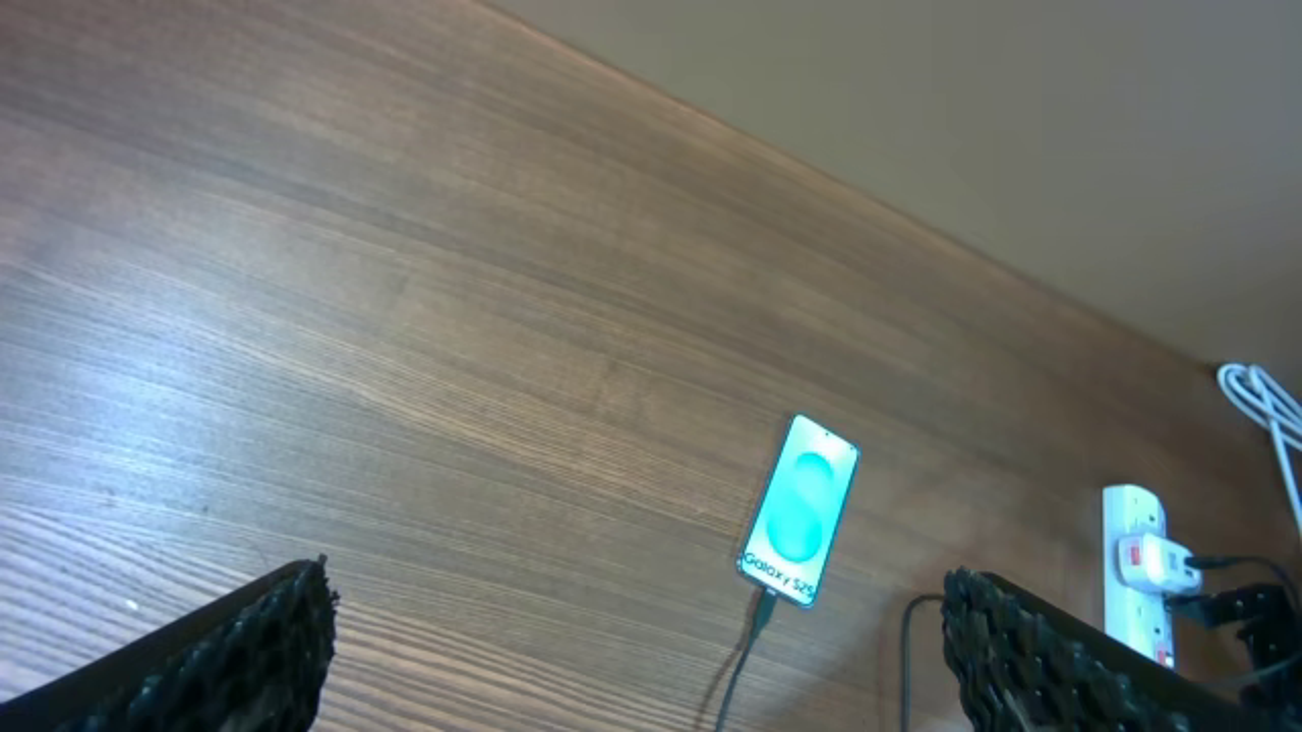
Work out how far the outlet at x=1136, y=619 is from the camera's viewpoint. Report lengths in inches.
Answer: roughly 23.7 in
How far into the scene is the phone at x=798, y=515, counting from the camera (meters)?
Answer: roughly 0.538 m
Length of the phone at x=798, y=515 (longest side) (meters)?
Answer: roughly 0.143 m
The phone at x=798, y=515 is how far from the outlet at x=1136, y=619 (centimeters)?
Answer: roughly 35.1 cm
